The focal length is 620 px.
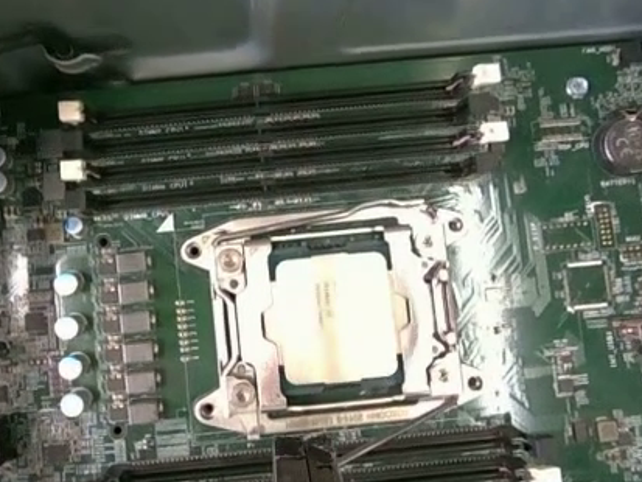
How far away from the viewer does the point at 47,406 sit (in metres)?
0.209

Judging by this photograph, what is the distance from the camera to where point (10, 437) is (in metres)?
0.206

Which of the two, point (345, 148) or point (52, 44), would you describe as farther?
point (345, 148)

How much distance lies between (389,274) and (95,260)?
0.341 feet

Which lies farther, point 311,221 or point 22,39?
point 311,221

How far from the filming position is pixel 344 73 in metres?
0.228

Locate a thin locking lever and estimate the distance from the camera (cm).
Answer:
(417,422), 22.2 cm

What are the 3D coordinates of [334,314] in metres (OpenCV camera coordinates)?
(0.004, 0.025, 0.214)

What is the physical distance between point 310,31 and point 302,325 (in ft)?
0.322

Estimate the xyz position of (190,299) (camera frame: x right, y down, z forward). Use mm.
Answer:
(-46, 21, 217)

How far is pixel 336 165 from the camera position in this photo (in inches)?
8.81

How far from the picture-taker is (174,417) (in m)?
0.214

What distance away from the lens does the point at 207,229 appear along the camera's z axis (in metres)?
0.218

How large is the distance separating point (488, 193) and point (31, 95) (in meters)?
0.172

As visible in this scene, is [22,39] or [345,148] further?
[345,148]

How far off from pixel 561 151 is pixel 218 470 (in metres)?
0.168

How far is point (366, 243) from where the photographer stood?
219 millimetres

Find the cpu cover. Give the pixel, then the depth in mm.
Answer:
[232, 307], 213 mm

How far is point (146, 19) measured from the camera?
0.181 meters
